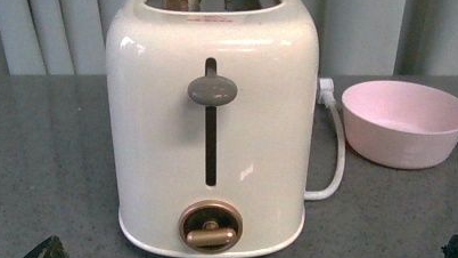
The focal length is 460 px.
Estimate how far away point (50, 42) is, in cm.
60.3
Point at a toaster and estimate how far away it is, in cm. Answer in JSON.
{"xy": [212, 83], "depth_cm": 22.2}
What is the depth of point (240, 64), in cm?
23.6
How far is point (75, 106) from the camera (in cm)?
53.2
